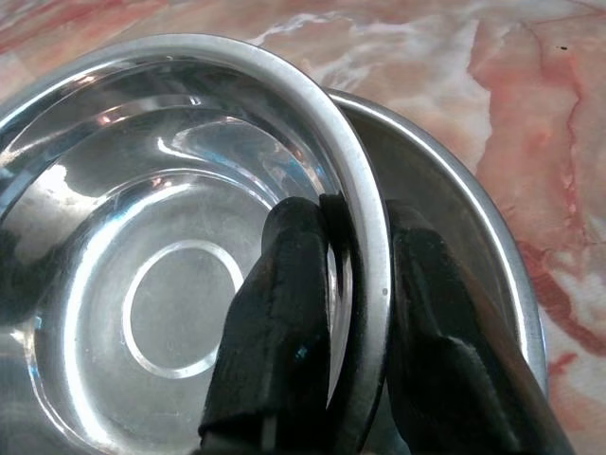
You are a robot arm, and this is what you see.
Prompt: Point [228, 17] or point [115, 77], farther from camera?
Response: point [228, 17]

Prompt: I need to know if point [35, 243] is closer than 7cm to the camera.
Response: no

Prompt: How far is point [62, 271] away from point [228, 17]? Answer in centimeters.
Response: 21.4cm

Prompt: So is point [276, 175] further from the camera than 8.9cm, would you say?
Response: yes

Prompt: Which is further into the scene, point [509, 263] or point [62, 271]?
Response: point [62, 271]

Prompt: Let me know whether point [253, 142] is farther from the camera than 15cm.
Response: no

